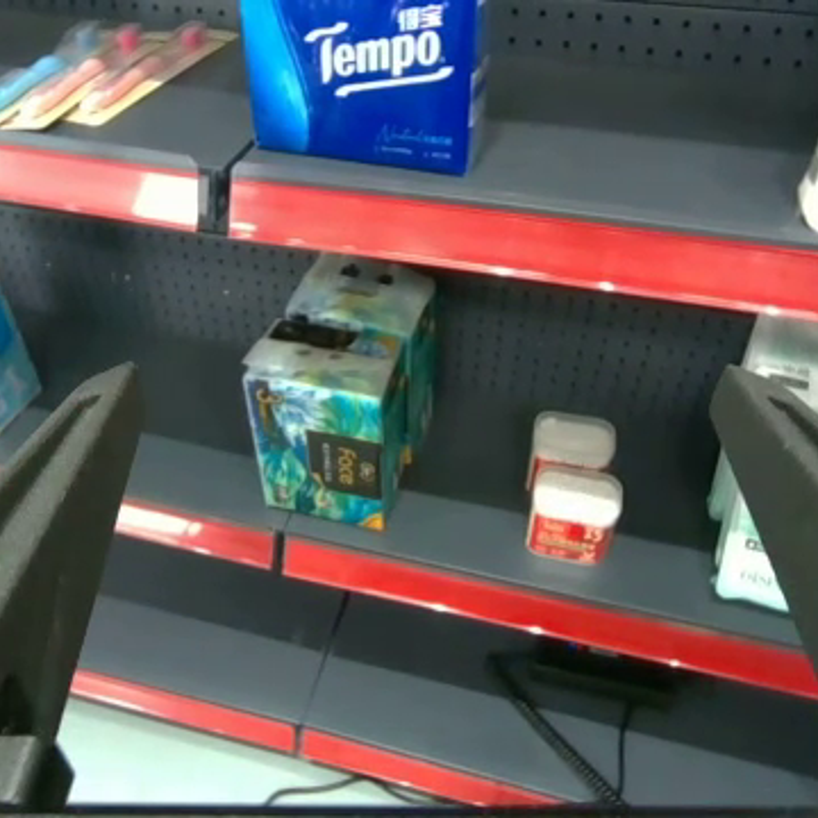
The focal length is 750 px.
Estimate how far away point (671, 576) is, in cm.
72.8
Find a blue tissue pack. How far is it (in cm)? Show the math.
Position in the image: (364, 67)
Opposite edges: (251, 87), (485, 87)
Span in pixels = 485 - 251 = 234 px
Real span ≈ 15.7 cm
Distance from the camera = focal length · real span / span in pixels = 750 · 15.7 / 234 = 50.3 cm
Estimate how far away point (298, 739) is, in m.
0.941
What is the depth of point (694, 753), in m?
0.949
